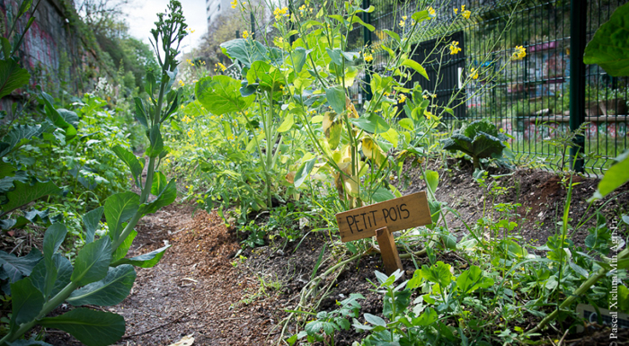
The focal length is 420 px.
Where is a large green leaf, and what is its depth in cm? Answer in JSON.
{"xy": [48, 259], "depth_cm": 77.7}
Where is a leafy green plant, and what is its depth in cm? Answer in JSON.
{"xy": [477, 141], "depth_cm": 221.2}
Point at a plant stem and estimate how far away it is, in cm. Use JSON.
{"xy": [578, 293], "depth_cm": 75.0}
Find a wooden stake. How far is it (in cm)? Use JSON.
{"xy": [388, 251], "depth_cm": 107.6}
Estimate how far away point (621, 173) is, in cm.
44.0
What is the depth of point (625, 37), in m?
0.587
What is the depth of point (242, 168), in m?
1.783
